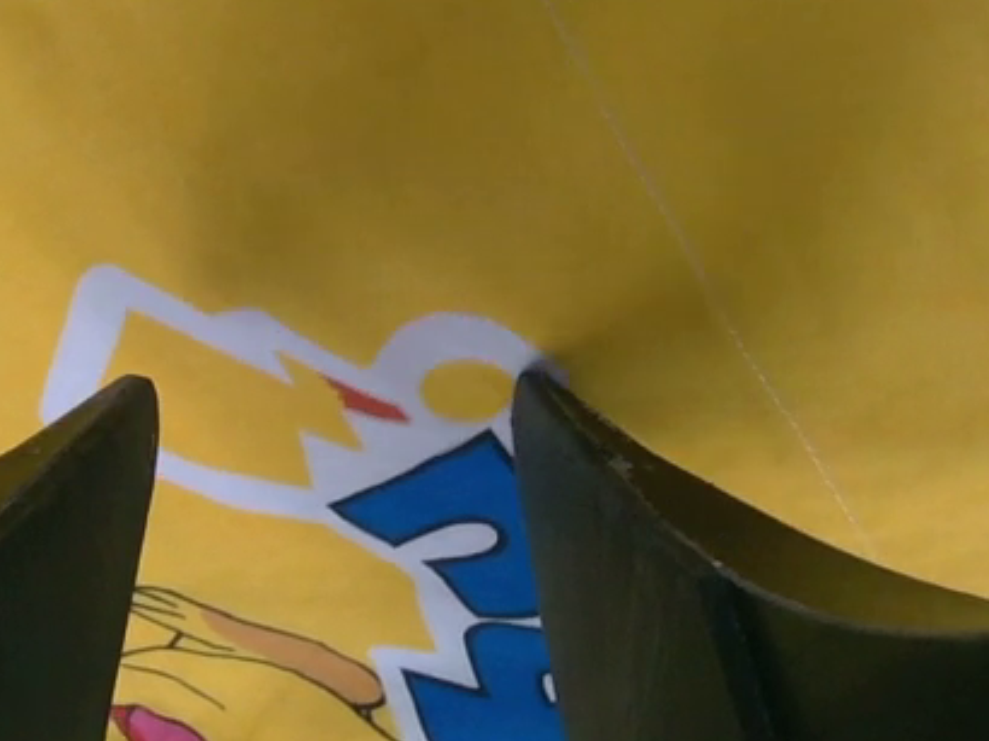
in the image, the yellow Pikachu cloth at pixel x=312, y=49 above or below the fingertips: above
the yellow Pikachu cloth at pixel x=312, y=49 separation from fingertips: 2.2 inches
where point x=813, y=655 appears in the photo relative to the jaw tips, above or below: below
